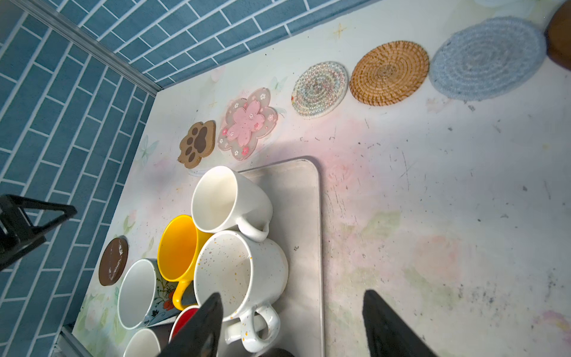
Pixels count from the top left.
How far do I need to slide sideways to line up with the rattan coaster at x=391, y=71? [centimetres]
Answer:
right 15.7 cm
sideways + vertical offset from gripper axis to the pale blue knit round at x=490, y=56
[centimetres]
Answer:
right 24.9 cm, up 11.0 cm
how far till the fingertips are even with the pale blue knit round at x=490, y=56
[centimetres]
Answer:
22.4 cm
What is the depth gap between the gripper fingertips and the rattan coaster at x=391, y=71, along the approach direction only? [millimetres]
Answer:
282 mm
